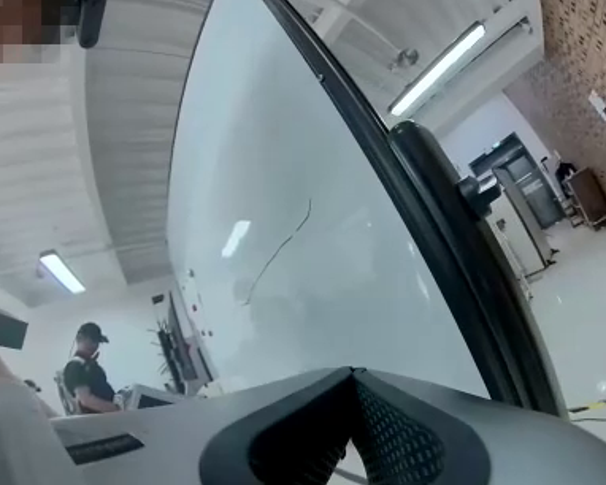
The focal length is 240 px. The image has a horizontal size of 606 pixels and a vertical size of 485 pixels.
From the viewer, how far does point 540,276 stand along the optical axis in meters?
2.347

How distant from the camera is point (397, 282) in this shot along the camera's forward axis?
0.153 m

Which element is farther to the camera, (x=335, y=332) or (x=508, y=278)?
(x=335, y=332)

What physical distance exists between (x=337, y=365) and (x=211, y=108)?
1.469ft

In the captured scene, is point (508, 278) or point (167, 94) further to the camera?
point (167, 94)

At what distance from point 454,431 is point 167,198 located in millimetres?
1138

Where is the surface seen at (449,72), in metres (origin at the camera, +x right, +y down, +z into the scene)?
(1.664, -2.115, 2.174)

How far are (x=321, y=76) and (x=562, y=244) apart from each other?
17.888ft

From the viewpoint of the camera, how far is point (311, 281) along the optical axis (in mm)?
234

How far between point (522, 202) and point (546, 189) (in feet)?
3.088

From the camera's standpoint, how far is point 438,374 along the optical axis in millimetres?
135

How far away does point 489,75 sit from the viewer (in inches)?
77.56

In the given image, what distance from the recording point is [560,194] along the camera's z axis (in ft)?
9.778

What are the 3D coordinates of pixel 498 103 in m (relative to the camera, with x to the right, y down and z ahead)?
(3.455, -2.652, 3.096)

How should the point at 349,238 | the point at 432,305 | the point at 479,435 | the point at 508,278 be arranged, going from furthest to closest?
1. the point at 349,238
2. the point at 432,305
3. the point at 508,278
4. the point at 479,435

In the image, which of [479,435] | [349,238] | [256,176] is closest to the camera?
[479,435]

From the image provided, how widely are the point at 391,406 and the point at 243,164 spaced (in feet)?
1.033

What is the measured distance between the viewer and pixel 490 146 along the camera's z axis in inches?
131.26

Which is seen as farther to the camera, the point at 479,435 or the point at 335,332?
the point at 335,332

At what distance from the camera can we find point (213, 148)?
40.8cm

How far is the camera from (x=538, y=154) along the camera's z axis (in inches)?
111.31

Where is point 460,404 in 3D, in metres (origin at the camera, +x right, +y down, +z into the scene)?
(0.051, 0.057, 0.060)

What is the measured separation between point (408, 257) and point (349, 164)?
8.1 centimetres
